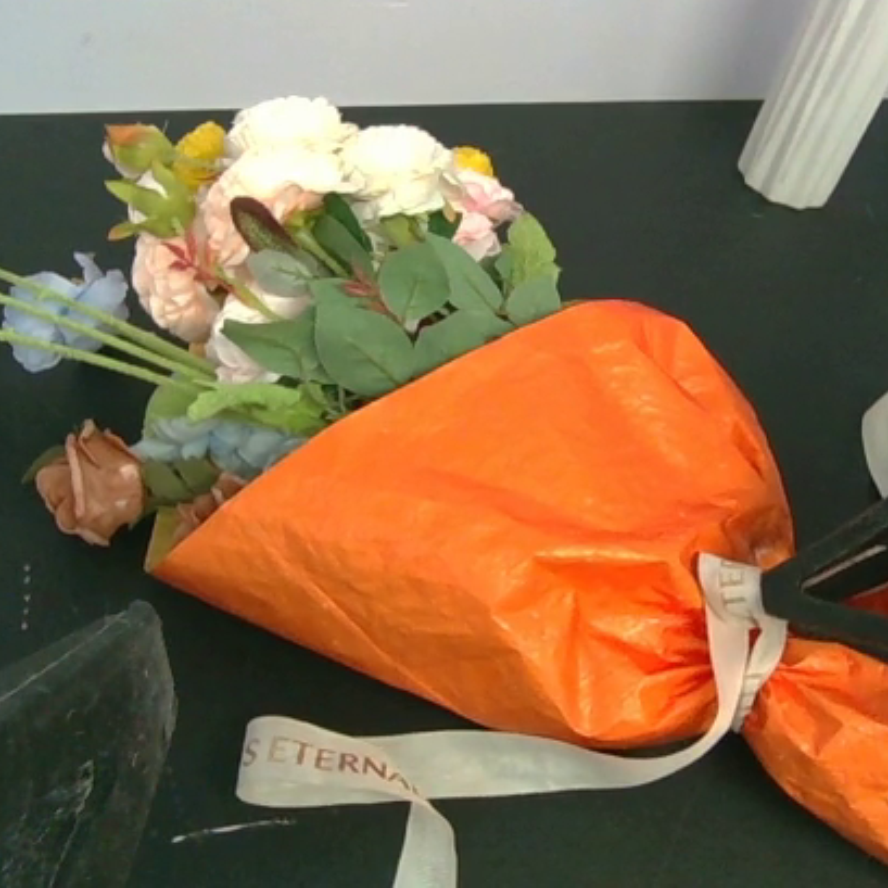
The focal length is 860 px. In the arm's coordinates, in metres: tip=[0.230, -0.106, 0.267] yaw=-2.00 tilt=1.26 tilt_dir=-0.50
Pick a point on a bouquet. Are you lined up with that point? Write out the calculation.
Bouquet: pixel (459, 480)
Where the gripper would land if it went straight down: below the picture
Gap right in the picture ≈ -0.004 m
Gap up in the picture ≈ 0.160 m
Picture right, in the arm's axes = (cos(yaw), sin(yaw)) = (cos(-2.00), sin(-2.00)) = (-0.416, -0.909)
Picture up, in the arm's axes = (-sin(yaw), cos(yaw)) = (0.909, -0.416)
Move = gap right × picture right + gap up × picture up = -0.004 × (-0.416, -0.909) + 0.160 × (0.909, -0.416) = (0.147, -0.063) m
New position = tip + move = (0.230, -0.106) + (0.147, -0.063) = (0.377, -0.169) m
Distance to move = √(0.147² + (-0.063)²) = 0.160 m
Lined up (within 0.02 m)? 0.160 ≥ 0.02, so no
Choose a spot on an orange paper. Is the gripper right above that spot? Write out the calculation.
Orange paper: pixel (483, 541)
Where the gripper would land if it went straight down: below the picture
Gap right in the picture ≈ 0.007 m
Gap up in the picture ≈ 0.136 m
Picture right, in the arm's axes = (cos(yaw), sin(yaw)) = (cos(-2.00), sin(-2.00)) = (-0.416, -0.909)
Picture up, in the arm's axes = (-sin(yaw), cos(yaw)) = (0.909, -0.416)
Move = gap right × picture right + gap up × picture up = 0.007 × (-0.416, -0.909) + 0.136 × (0.909, -0.416) = (0.121, -0.063) m
New position = tip + move = (0.230, -0.106) + (0.121, -0.063) = (0.351, -0.169) m
Distance to move = √(0.121² + (-0.063)²) = 0.136 m
Lined up (within 0.02 m)? 0.136 ≥ 0.02, so no
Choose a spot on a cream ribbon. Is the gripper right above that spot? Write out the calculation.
Cream ribbon: pixel (296, 763)
Where the gripper would land if it went straight down: below the picture
Gap right in the picture ≈ -0.047 m
Gap up in the picture ≈ 0.079 m
Picture right, in the arm's axes = (cos(yaw), sin(yaw)) = (cos(-2.00), sin(-2.00)) = (-0.416, -0.909)
Picture up, in the arm's axes = (-sin(yaw), cos(yaw)) = (0.909, -0.416)
Move = gap right × picture right + gap up × picture up = -0.047 × (-0.416, -0.909) + 0.079 × (0.909, -0.416) = (0.091, 0.010) m
New position = tip + move = (0.230, -0.106) + (0.091, 0.010) = (0.321, -0.096) m
Distance to move = √(0.091² + 0.010²) = 0.092 m
Lined up (within 0.02 m)? 0.092 ≥ 0.02, so no
